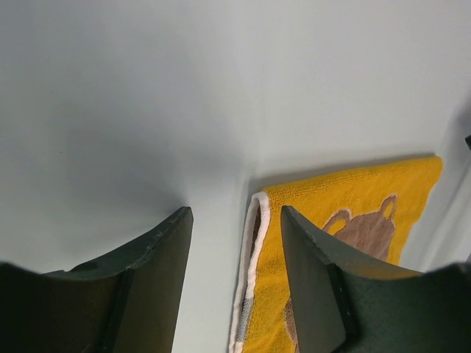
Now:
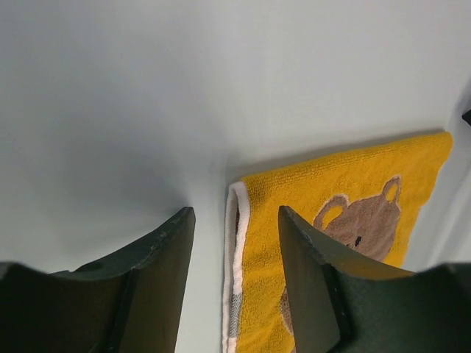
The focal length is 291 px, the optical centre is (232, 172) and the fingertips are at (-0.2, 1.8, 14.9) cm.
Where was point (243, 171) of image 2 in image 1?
[264, 182]
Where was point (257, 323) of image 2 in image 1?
[264, 328]
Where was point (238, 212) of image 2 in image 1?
[257, 220]
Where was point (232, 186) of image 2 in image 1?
[255, 195]
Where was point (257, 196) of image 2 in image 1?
[277, 206]
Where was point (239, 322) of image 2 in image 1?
[248, 326]
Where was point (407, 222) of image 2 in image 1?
[399, 239]
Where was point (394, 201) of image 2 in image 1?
[390, 218]
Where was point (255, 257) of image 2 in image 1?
[268, 263]
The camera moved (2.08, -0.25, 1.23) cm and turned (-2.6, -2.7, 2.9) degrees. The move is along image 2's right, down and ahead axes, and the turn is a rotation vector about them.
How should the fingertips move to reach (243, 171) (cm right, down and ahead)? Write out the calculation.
In image 1: (264, 182)
Lens distortion: small
With the camera's turn undone = (264, 182) rotated by (2.6, 2.7, -2.9) degrees = (278, 167)
Disparity in x = 278 - 243 = 35 px
Pixels from centre = 278 - 232 = 46 px
Depth = (focal length · move right - pixels from centre · move ahead) / disparity = (291 · 2.08 - 46 · 1.23) / 35 = (605.28 - 56.58) / 35 = 548.7 / 35 = 15.7 cm
Right of the camera = (x - centre x) · depth / focal length = (243 - 232) · 15.7 / 291 = 0.6 cm
Down from the camera = (y - centre y) · depth / focal length = (171 - 172) · 15.7 / 291 = -0.1 cm
From the fingertips = (right, down, depth) - fingertips = (0.6, -0.1, 15.7) - (-0.2, 1.8, 14.9) = (0.8, -1.9, 0.8) cm
Would closing now pinch that exact spot? no
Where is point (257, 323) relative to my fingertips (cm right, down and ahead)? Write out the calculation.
In image 1: (264, 328)
Lens distortion: small
With the camera's turn undone = (264, 328) rotated by (2.6, 2.7, -2.9) degrees = (284, 310)
Disparity in x = 284 - 257 = 27 px
Pixels from centre = 284 - 232 = 52 px
Depth = (focal length · move right - pixels from centre · move ahead) / disparity = (291 · 2.08 - 52 · 1.23) / 27 = (605.28 - 63.96) / 27 = 541.32 / 27 = 20.0 cm
Right of the camera = (x - centre x) · depth / focal length = (257 - 232) · 20.0 / 291 = 1.7 cm
Down from the camera = (y - centre y) · depth / focal length = (323 - 172) · 20.0 / 291 = 10.4 cm
From the fingertips = (right, down, depth) - fingertips = (1.7, 10.4, 20.0) - (-0.2, 1.8, 14.9) = (1.9, 8.6, 5.1) cm
Would closing now pinch that exact spot? no
